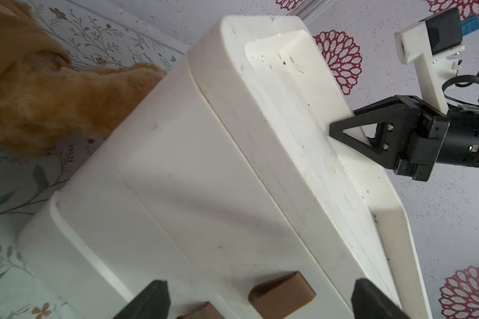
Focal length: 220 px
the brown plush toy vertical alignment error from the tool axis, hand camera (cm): 4.8 up
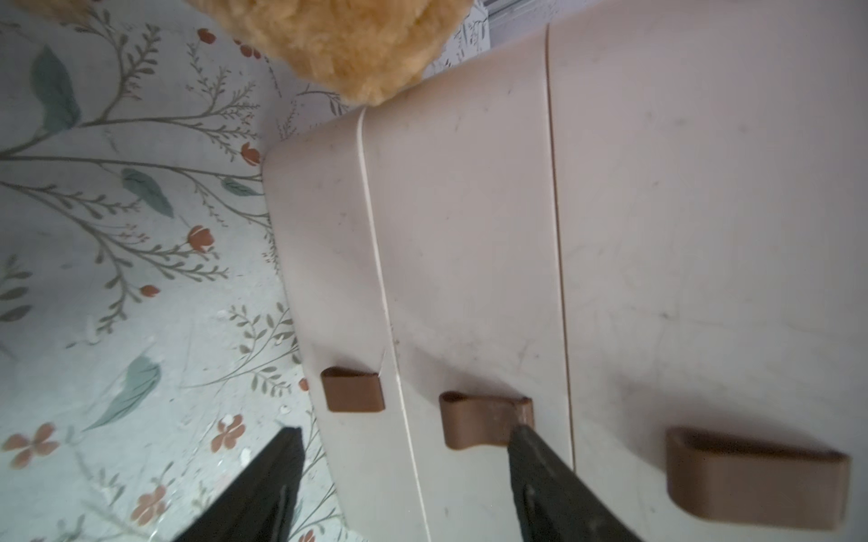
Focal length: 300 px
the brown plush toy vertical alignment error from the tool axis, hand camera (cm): 10.2 up
